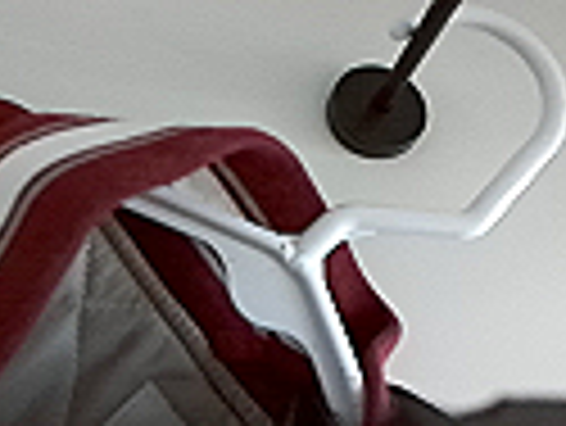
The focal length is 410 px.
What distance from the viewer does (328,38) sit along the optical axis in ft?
0.70

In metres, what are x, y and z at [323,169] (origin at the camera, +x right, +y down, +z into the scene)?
(0.019, -0.020, 0.193)

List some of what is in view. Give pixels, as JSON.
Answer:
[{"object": "short dark peg", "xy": [405, 52]}, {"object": "thin white plastic hanger", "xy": [323, 256]}]

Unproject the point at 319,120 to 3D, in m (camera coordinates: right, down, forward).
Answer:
(0.018, -0.045, 0.200)

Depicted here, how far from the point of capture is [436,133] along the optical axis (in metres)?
0.21

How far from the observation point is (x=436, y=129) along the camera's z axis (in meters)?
0.21

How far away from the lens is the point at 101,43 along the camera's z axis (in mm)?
192

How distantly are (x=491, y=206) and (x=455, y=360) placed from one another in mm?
76

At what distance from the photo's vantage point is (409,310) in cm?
18.1

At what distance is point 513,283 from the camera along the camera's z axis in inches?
7.59

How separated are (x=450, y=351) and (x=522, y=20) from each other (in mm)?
192

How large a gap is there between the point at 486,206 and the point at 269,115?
11.4cm

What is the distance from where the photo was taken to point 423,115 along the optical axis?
20.2 cm

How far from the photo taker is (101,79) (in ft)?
0.61

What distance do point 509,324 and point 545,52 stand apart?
0.15m
